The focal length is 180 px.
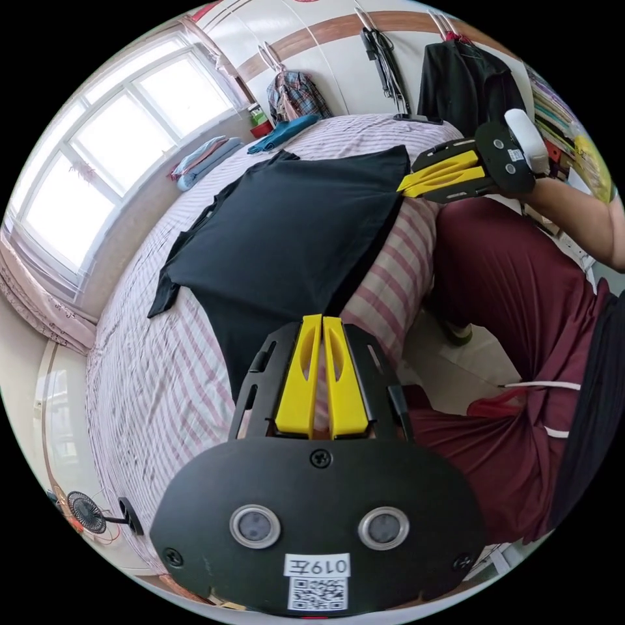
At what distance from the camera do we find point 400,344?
0.394 meters

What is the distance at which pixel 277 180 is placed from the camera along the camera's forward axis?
1.977 feet

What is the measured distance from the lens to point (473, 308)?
37.6 centimetres

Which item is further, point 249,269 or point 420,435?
point 249,269

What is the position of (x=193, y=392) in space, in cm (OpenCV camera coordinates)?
(-29.6, 18.0, 36.5)

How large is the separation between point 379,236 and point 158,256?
1.336 metres

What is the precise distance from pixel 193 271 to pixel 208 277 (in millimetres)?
124

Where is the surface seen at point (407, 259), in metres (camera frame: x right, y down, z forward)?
(0.186, -0.117, 0.333)

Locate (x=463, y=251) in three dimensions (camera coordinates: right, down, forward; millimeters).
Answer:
(345, -154, 329)

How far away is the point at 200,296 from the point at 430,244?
0.630 m

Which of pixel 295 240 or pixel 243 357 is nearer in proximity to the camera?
pixel 243 357

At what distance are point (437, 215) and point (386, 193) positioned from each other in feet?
0.506

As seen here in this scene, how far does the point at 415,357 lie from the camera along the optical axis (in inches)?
37.81

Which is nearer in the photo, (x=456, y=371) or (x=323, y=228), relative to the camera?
(x=323, y=228)

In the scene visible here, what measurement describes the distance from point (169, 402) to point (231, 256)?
462 millimetres

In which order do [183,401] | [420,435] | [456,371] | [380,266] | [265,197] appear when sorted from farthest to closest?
1. [456,371]
2. [265,197]
3. [183,401]
4. [380,266]
5. [420,435]

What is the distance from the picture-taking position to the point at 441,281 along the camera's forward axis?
448 millimetres

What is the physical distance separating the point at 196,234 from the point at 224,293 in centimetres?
55.0

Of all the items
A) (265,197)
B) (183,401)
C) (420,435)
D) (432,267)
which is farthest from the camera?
(265,197)

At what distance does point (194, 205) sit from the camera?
40.27 inches

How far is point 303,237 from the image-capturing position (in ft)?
1.296

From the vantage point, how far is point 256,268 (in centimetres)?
41.9

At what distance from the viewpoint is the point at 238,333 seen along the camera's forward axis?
35.7 cm
